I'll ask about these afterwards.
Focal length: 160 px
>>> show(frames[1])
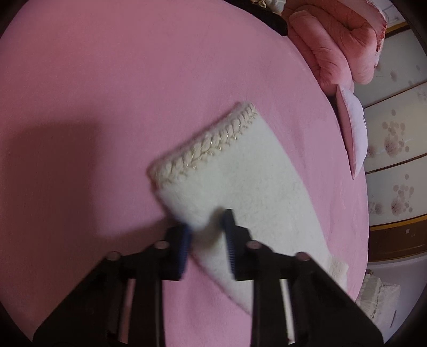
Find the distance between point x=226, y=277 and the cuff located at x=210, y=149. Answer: Just about 10.1 cm.
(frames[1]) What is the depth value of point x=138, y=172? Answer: It's about 10.0 cm away.
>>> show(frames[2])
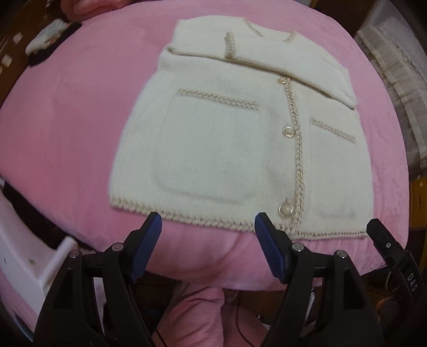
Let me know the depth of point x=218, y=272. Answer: Depth: 23.9 cm.
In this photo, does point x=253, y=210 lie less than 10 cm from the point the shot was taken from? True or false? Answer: false
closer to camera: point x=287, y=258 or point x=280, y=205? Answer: point x=287, y=258
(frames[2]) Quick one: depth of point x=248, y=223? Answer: 24.7 cm or so.
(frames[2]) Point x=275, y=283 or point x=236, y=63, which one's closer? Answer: Point x=275, y=283, by the look of it.
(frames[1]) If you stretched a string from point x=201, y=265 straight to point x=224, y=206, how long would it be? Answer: About 4.8 cm, straight-line.
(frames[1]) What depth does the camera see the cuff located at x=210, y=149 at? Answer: It's roughly 12.2 cm from the lens.
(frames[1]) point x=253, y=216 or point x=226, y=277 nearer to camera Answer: I'd say point x=226, y=277.
